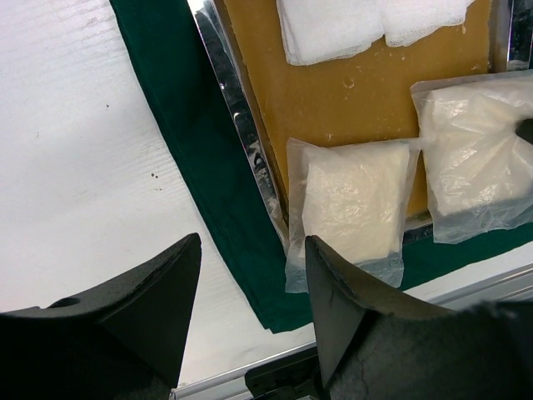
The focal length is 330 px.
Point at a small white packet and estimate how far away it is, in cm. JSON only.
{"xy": [348, 191], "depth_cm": 22.2}
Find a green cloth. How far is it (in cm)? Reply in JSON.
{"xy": [158, 28], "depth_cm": 17.2}
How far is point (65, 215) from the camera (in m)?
0.23
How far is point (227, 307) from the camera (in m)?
0.30
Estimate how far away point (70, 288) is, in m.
0.26
